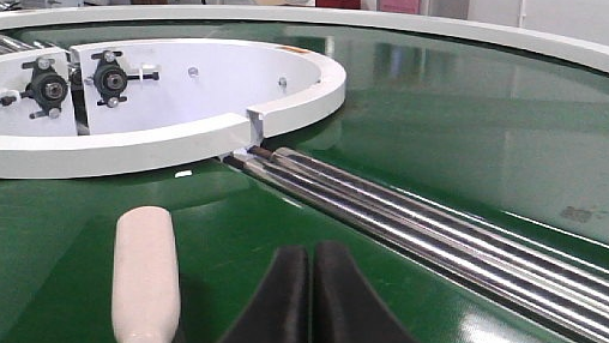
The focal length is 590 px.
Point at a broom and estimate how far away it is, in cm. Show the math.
Position in the image: (144, 290)
Opposite edges: (111, 320), (177, 323)
Apparent size = sqrt((177 - 111)**2 + (323 - 320)**2) = 66 px
Physical size ~ 3.6 cm
Distance from the camera = focal length * physical size / apparent size = 590 * 3.6 / 66 = 32.2 cm
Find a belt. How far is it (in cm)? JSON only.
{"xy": [498, 134], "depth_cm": 77.4}
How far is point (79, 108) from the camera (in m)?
1.090
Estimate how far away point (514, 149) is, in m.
0.723
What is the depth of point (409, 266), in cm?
46.8
